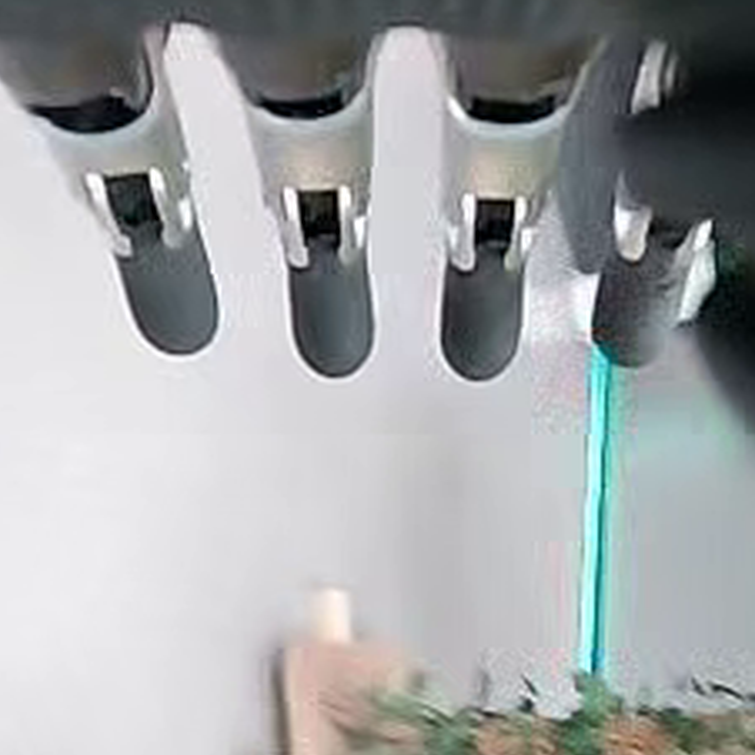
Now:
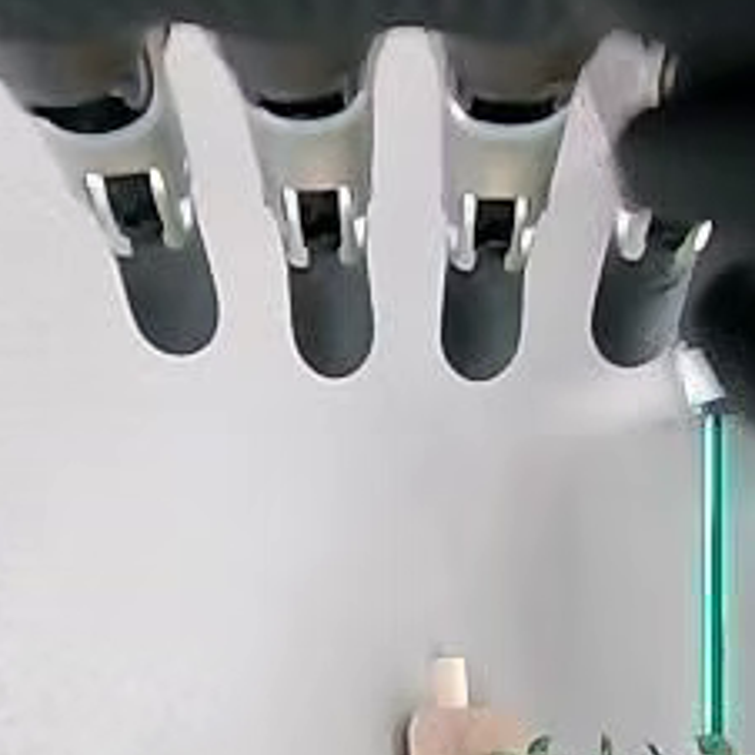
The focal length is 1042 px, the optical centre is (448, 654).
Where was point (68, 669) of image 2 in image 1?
out of view
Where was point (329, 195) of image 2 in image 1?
on the gripper
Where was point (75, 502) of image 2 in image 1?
out of view
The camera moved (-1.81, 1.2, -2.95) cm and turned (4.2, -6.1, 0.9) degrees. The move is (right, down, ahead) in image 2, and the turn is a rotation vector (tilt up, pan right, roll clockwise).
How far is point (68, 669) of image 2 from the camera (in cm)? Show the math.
Same point in image 1: out of view, so can't triangulate
Depth ≈ 95.6 cm
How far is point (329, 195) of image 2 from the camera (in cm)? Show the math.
Same point in image 1: it moves with the camera, so can't triangulate
Depth ≈ 16.0 cm
